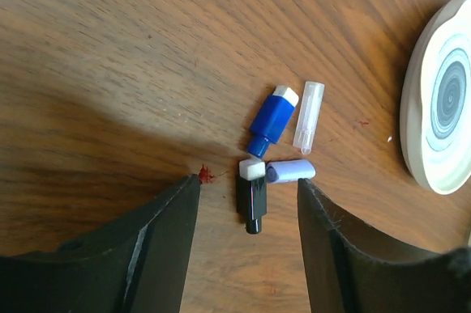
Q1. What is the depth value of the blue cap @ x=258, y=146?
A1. The blue cap @ x=258, y=146 sits about 16.4cm away.

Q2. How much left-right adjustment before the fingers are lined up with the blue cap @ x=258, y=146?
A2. Maybe 0.5cm to the right.

